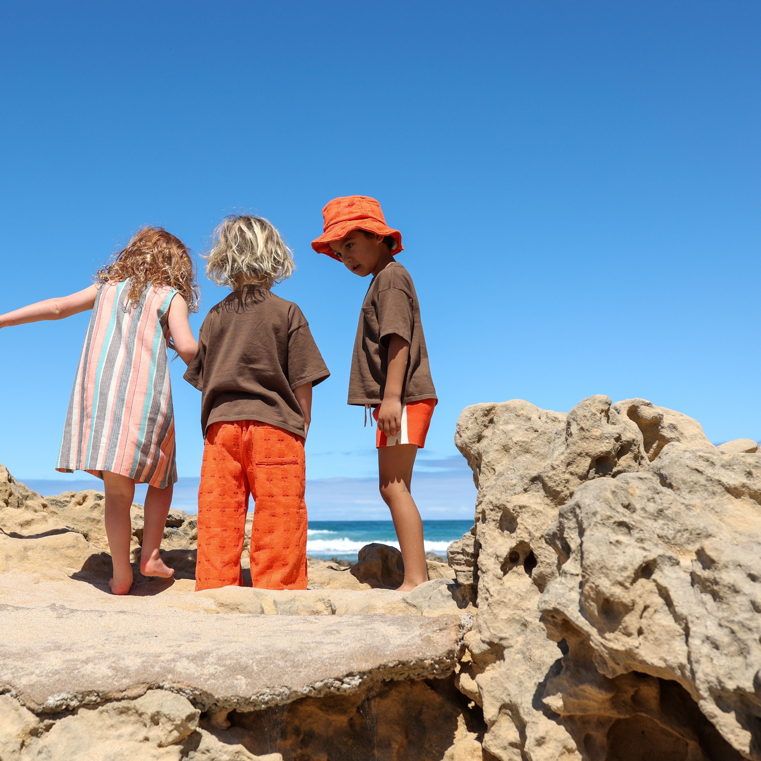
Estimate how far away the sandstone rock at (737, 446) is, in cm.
256.8
